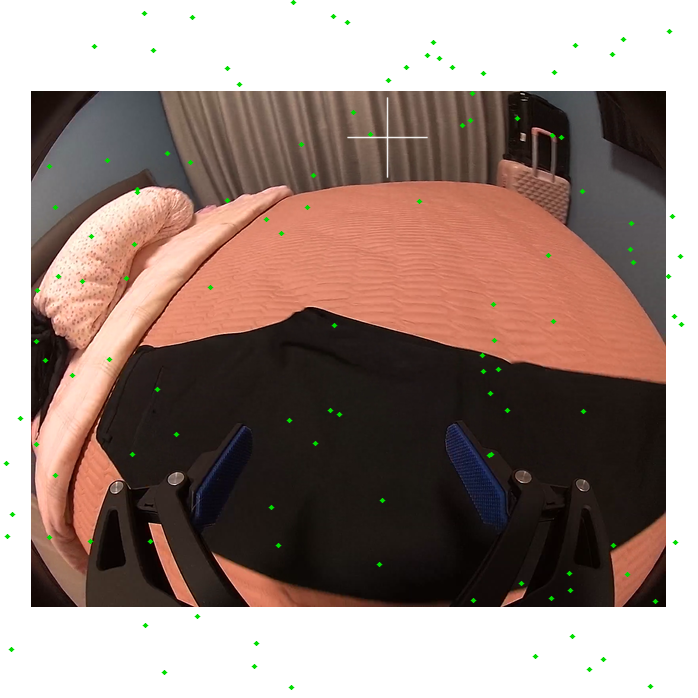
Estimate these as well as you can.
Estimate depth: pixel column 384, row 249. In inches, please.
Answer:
16.2 in
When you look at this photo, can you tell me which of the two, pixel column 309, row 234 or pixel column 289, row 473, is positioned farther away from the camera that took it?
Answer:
Pixel column 309, row 234
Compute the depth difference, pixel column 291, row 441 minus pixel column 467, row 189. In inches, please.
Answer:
-23.5 in
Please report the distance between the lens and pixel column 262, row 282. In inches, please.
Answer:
16.1 in
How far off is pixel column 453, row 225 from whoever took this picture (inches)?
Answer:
18.2 in
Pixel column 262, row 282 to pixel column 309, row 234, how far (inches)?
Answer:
8.4 in
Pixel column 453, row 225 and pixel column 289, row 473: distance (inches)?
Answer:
22.2 in
